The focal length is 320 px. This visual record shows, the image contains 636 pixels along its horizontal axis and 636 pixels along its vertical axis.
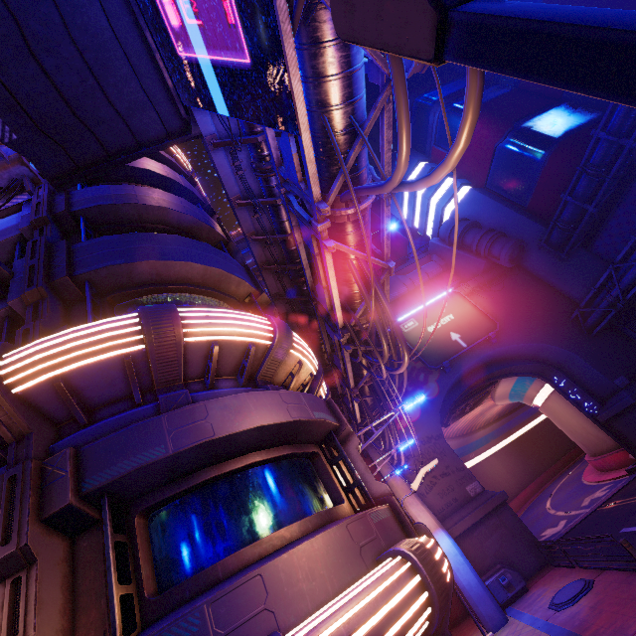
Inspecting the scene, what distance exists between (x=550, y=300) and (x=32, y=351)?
117 feet

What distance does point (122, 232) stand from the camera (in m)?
9.14

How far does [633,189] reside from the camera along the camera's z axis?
23.3 metres

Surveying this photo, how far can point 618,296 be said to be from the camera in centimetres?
2320

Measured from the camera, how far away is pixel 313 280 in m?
12.6

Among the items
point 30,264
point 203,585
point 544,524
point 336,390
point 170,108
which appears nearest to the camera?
point 203,585

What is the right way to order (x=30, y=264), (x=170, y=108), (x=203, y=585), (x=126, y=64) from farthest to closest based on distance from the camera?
(x=170, y=108), (x=126, y=64), (x=30, y=264), (x=203, y=585)

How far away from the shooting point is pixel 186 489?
4.54 metres

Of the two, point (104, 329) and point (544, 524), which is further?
point (544, 524)

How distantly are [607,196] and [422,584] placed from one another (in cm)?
3180

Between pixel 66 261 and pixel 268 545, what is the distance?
6902 mm

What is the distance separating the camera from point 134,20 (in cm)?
731

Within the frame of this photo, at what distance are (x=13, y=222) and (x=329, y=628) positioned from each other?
1162 cm

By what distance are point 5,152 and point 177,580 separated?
38.6ft

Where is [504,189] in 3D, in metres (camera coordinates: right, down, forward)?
(19.70, -13.61, 33.62)

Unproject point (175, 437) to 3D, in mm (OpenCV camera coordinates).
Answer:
(-2011, 1689, 4484)

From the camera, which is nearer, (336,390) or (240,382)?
(240,382)

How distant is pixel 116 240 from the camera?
25.0ft

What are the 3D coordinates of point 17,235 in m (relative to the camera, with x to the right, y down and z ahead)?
(-7.80, -2.15, 8.25)

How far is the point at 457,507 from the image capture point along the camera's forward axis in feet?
69.4

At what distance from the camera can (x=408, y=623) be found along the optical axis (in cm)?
339

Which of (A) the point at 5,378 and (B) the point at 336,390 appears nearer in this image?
(A) the point at 5,378

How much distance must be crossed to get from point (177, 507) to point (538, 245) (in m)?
36.4
